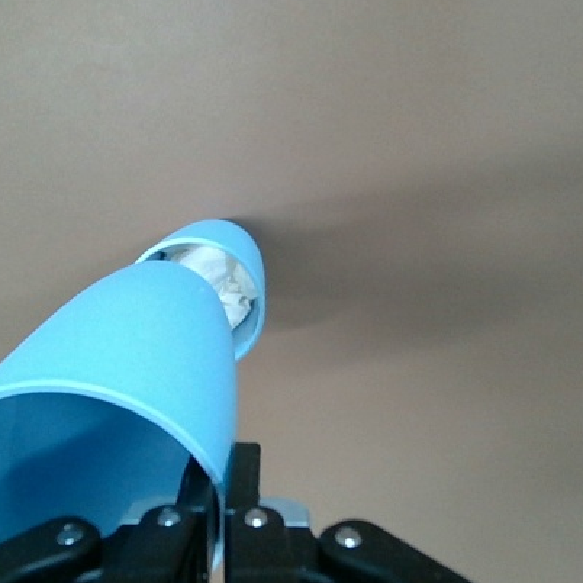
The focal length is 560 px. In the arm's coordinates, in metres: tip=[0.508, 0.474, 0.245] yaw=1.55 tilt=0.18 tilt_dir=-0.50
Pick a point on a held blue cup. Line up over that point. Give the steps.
Held blue cup: at (90, 387)
Where the gripper would land: (276, 262)
Gap right in the picture ≈ -0.025 m
Gap up in the picture ≈ 0.044 m (as if seen from straight overhead; perspective puts the point's pixel below the landing spot)
Picture right, in the arm's axes = (cos(yaw), sin(yaw)) = (cos(1.55), sin(1.55)) = (0.021, 1.000)
Picture up, in the arm's axes = (-sin(yaw), cos(yaw)) = (-1.000, 0.021)
Move = gap right * picture right + gap up * picture up = -0.025 * (0.021, 1.000) + 0.044 * (-1.000, 0.021) = (-0.045, -0.024) m
New position = tip + move = (0.508, 0.474) + (-0.045, -0.024) = (0.463, 0.450) m
Length of the move = sqrt((-0.045)^2 + (-0.024)^2) = 0.051 m
Lined up to begin with (within 0.02 m)? 0.051 >= 0.02, so no
